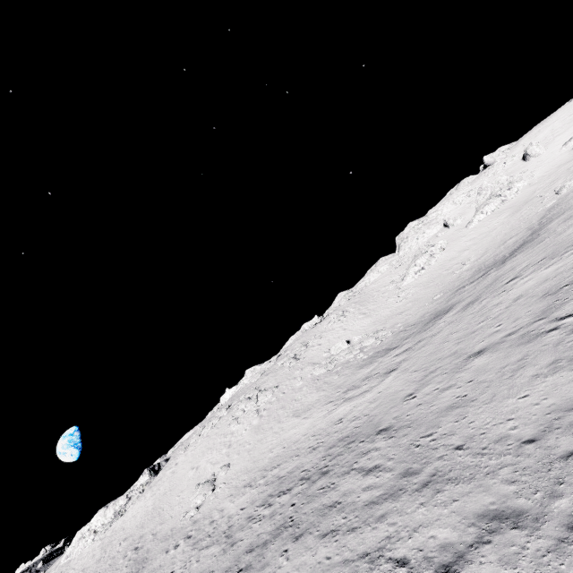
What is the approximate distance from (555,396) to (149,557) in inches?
1150

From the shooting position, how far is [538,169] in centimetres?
4819

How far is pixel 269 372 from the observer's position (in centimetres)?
4666

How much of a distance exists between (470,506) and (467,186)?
242 feet

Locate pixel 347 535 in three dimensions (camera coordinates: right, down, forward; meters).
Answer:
(2.11, 8.59, 9.88)

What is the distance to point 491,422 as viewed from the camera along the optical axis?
10.2 metres

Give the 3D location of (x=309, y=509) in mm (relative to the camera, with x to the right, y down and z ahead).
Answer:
(1042, 10197, 13078)

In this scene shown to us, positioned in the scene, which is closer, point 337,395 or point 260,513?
point 260,513

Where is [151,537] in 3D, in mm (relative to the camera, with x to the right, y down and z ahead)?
(-11942, 22256, 25391)

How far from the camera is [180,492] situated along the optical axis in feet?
99.2

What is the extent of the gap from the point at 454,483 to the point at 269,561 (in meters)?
8.27

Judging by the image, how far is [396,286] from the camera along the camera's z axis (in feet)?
163

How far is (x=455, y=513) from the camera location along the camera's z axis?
7965 mm

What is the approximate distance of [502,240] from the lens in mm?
37750

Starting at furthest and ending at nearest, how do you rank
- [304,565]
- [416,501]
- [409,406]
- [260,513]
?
[260,513] > [409,406] > [304,565] > [416,501]

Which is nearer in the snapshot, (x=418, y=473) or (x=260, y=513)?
(x=418, y=473)

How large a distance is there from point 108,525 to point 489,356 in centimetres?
4800

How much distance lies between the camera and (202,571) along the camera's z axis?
15219 millimetres

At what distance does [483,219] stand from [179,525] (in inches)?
2298

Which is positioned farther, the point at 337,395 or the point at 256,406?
the point at 256,406

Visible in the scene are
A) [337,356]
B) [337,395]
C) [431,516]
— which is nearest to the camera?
[431,516]

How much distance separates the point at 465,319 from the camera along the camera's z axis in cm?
2156

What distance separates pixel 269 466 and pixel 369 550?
53.3ft
